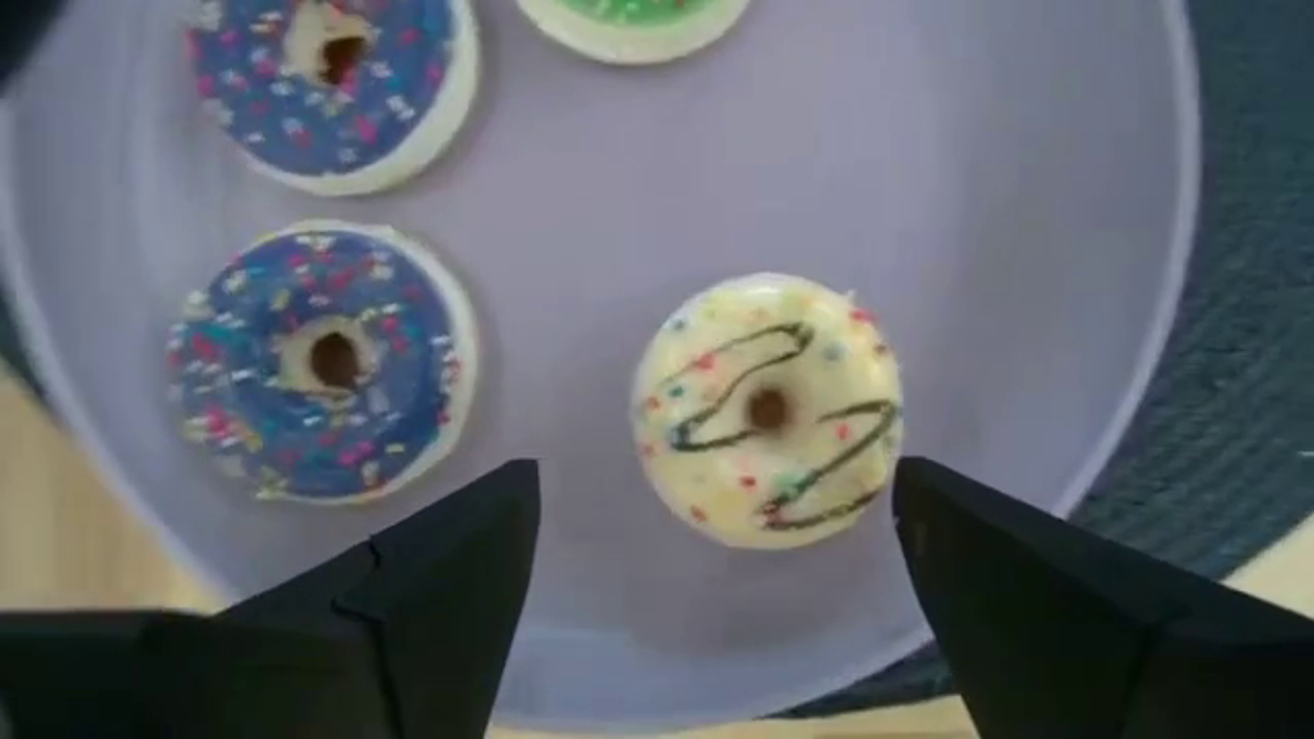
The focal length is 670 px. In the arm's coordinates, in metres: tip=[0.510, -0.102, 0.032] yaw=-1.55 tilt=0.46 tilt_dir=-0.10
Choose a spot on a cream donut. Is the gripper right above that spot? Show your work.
Cream donut: pixel (770, 407)
Where the gripper would land: (721, 492)
Gap right in the picture ~ 0.009 m
Gap up in the picture ~ 0.014 m
Picture right, in the arm's axes = (cos(yaw), sin(yaw)) = (cos(-1.55), sin(-1.55)) = (0.021, -1.000)
Picture up, in the arm's axes = (-sin(yaw), cos(yaw)) = (1.000, 0.021)
Move = gap right * picture right + gap up * picture up = 0.009 * (0.021, -1.000) + 0.014 * (1.000, 0.021) = (0.014, -0.009) m
Goal = tip + move = (0.510, -0.102) + (0.014, -0.009) = (0.524, -0.111) m
Distance to move = sqrt(0.014**2 + (-0.009)**2) = 0.017 m
Lined up (within 0.02 m)? 0.017 < 0.02, so yes
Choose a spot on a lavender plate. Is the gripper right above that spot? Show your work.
Lavender plate: pixel (1027, 308)
Where the gripper would land: (721, 492)
Gap right in the picture ~ 0.058 m
Gap up in the picture ~ 0.032 m
Picture right, in the arm's axes = (cos(yaw), sin(yaw)) = (cos(-1.55), sin(-1.55)) = (0.021, -1.000)
Picture up, in the arm's axes = (-sin(yaw), cos(yaw)) = (1.000, 0.021)
Move = gap right * picture right + gap up * picture up = 0.058 * (0.021, -1.000) + 0.032 * (1.000, 0.021) = (0.033, -0.057) m
Goal = tip + move = (0.510, -0.102) + (0.033, -0.057) = (0.543, -0.159) m
Distance to move = sqrt(0.033**2 + (-0.057)**2) = 0.066 m
Lined up (within 0.02 m)? 0.066 >= 0.02, so no
